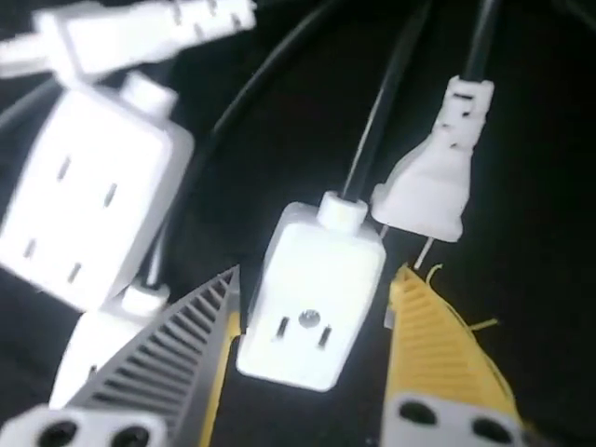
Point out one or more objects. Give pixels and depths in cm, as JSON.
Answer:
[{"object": "white outlet socket", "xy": [313, 313], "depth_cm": 10.7}, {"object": "white two-prong plug", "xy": [433, 185], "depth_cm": 9.8}, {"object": "larger white outlet block", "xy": [89, 195], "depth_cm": 9.4}]

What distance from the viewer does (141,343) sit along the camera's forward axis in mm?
92

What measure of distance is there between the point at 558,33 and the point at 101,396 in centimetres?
12.2

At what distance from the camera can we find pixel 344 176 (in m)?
0.107

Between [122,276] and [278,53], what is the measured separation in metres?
0.066

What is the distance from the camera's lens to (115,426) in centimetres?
6.8

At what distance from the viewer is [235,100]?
10.0 cm

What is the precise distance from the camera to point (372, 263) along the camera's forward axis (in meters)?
0.101

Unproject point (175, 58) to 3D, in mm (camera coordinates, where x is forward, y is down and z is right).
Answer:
(94, -35, -25)

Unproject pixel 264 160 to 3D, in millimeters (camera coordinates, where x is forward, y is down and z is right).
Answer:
(106, -14, -6)

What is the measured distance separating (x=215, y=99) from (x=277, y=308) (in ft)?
0.174

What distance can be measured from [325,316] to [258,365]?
0.023m

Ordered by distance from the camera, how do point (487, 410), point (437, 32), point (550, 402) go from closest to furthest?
point (487, 410), point (437, 32), point (550, 402)

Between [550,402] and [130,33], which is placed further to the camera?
[550,402]

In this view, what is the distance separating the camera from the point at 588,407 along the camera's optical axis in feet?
0.468

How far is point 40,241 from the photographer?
0.322 ft

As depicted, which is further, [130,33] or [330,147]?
[330,147]

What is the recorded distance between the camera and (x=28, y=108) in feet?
0.339
